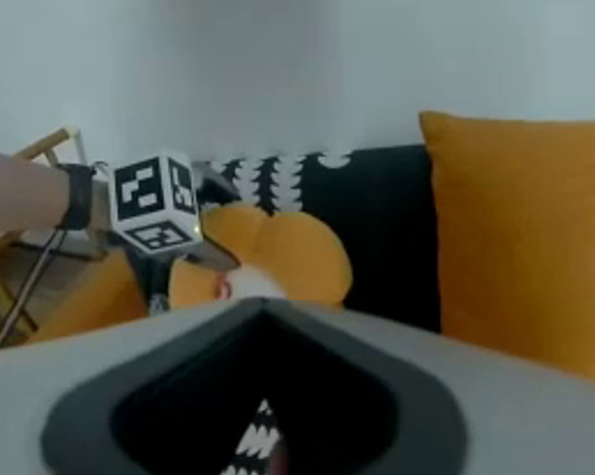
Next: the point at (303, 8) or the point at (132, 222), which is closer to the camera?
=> the point at (132, 222)
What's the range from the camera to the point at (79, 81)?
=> approximately 21.6 inches
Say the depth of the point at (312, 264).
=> approximately 17.1 inches
